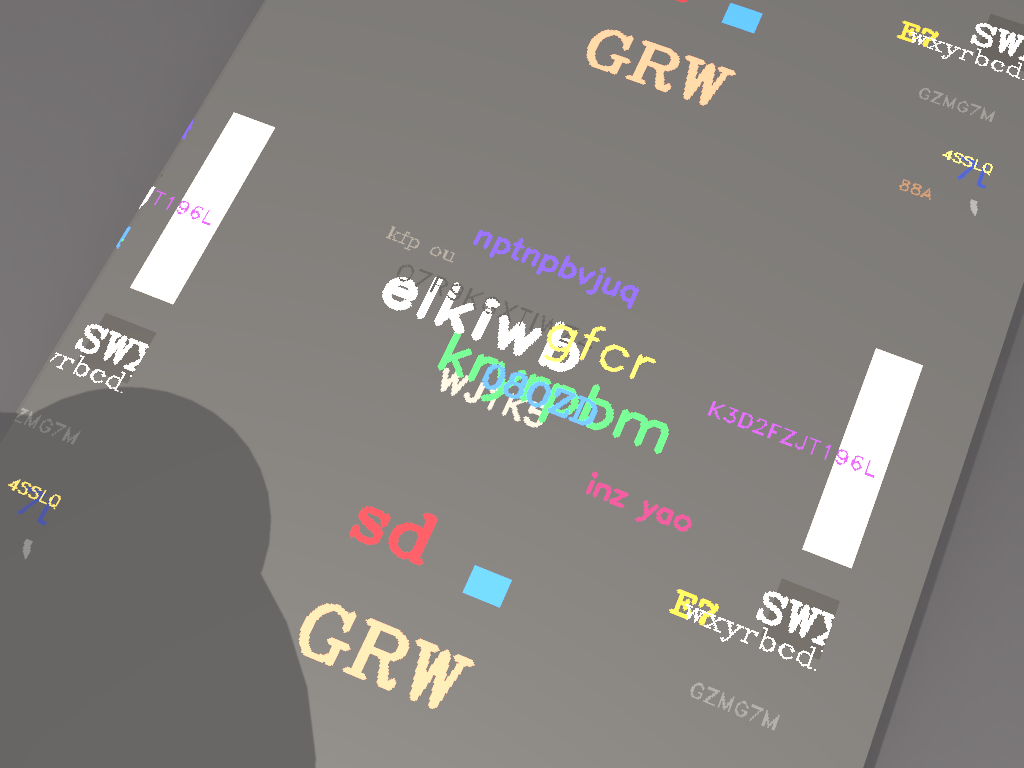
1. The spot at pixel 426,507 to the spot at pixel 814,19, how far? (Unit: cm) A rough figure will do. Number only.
12
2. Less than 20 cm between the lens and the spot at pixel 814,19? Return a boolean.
false
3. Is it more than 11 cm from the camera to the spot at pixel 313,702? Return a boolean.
true
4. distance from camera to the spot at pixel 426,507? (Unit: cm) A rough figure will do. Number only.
27
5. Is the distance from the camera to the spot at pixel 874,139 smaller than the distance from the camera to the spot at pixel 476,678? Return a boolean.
false
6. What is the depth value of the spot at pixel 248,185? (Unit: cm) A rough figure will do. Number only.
30
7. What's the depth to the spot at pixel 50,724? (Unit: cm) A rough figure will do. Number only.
25
